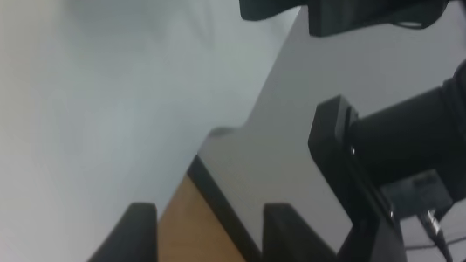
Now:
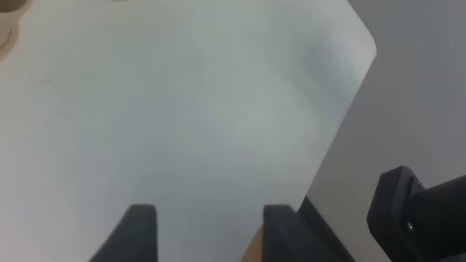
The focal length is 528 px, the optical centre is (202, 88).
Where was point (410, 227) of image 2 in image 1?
[352, 151]
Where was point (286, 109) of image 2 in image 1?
[231, 21]
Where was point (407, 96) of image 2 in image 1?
[313, 66]
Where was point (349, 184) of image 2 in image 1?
[251, 155]
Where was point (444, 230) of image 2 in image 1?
[387, 153]
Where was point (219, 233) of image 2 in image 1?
[168, 128]
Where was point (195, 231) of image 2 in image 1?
[142, 120]
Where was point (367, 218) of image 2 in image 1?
[309, 143]
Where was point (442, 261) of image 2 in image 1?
[381, 188]
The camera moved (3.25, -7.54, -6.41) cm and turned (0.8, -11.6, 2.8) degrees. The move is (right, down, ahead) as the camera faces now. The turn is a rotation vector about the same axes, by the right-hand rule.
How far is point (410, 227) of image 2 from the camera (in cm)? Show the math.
Same point in image 1: (352, 151)
Lens distortion: small
With the camera's turn undone = (352, 151) rotated by (-0.8, 11.6, -2.8) degrees = (480, 153)
Disparity in y = 153 - 227 = -74 px
Pixels from centre = 153 - 88 = 65 px
Depth = (focal length * move down - pixels from centre * move ahead) / disparity = (528 * (-7.54) - 65 * (-6.41)) / (-74) = (-3981.12 - (-416.65)) / (-74) = -3564.47 / (-74) = 48.2 cm
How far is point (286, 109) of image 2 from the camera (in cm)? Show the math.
Same point in image 1: (231, 21)
Lens distortion: small
With the camera's turn undone = (231, 21) rotated by (-0.8, 11.6, -2.8) degrees = (337, 22)
Disparity in y = 22 - 109 = -87 px
Pixels from centre = 22 - 88 = -66 px
Depth = (focal length * move down - pixels from centre * move ahead) / disparity = (528 * (-7.54) - (-66) * (-6.41)) / (-87) = (-3981.12 - 423.06) / (-87) = -4404.18 / (-87) = 50.6 cm
